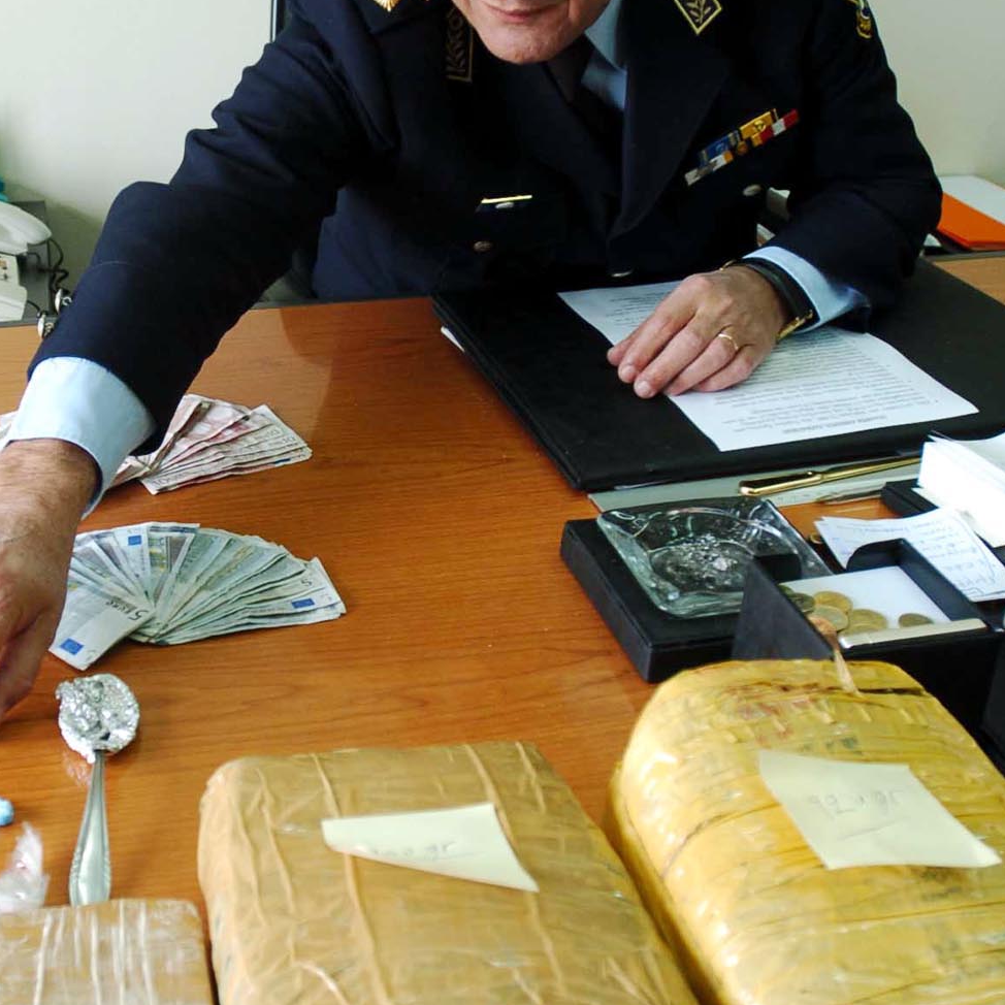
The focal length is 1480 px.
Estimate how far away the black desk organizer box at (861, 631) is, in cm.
79.2
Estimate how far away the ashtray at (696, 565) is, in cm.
89.8
